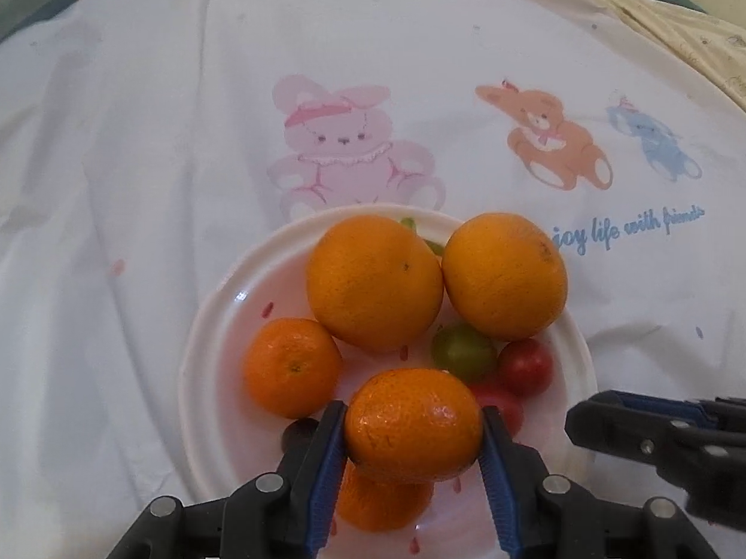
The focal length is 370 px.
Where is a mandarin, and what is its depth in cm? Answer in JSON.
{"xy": [414, 425], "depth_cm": 9.7}
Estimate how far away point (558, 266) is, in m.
0.158
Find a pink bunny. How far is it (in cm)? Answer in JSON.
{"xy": [344, 144], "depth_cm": 22.7}
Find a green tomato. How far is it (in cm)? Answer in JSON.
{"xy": [460, 350], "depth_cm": 17.2}
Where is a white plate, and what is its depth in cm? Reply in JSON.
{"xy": [474, 541], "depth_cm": 14.1}
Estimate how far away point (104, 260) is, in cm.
15.6
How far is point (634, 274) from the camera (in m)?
0.224
